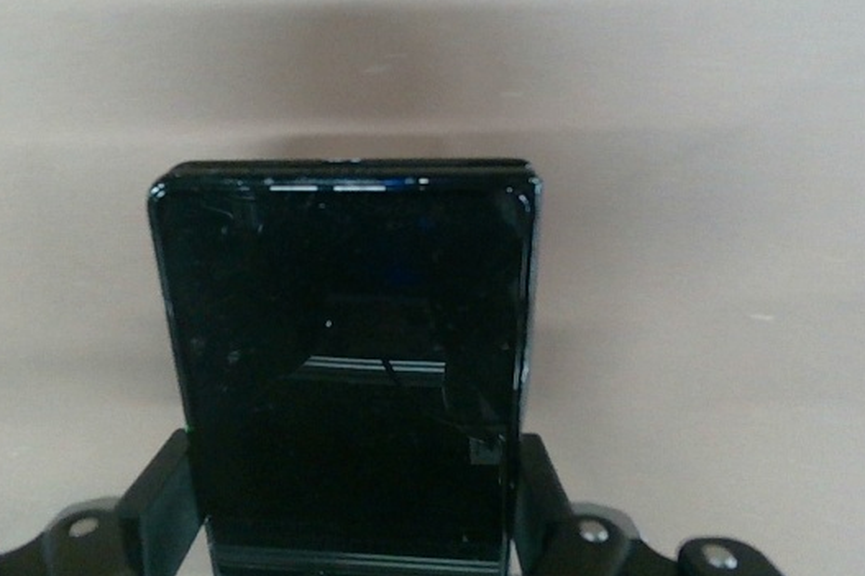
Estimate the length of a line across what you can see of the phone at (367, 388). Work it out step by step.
Real size: about 7.1 cm
Endpoints: (181, 388), (522, 388)
Size in pixels = 522 - 181 = 341 px
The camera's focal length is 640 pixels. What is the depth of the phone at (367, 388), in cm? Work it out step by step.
Distance from the camera = focal length * real size / size in pixels = 640 * 7.1 / 341 = 13.3 cm
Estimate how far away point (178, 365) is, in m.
0.13
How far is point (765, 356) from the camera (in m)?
0.19
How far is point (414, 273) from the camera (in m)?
0.12
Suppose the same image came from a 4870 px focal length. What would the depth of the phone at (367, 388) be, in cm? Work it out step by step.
Distance from the camera = focal length * real size / size in pixels = 4870 * 7.1 / 341 = 101.4 cm
